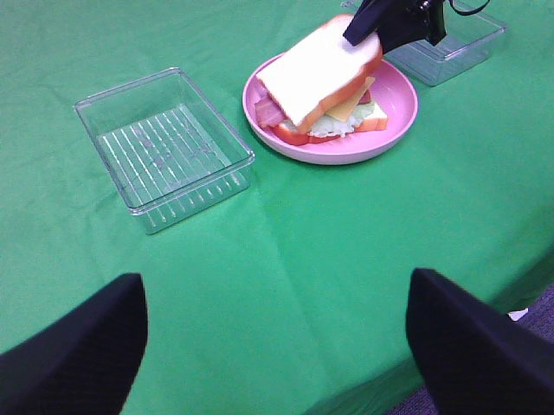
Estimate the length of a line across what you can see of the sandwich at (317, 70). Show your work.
True span: about 12.6 cm
Opposite edges: (313, 31), (325, 141)
Span in the image = sqrt((325 - 313)^2 + (141 - 31)^2) = 111 px
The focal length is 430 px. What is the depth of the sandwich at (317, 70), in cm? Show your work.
Distance from the camera = focal length * true span / span in the image = 430 * 12.6 / 111 = 48.8 cm
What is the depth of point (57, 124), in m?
0.541
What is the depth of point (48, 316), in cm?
37.6
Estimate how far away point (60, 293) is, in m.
0.389
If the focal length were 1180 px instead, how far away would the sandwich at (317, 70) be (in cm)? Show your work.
Distance from the camera = focal length * true span / span in the image = 1180 * 12.6 / 111 = 133.9 cm
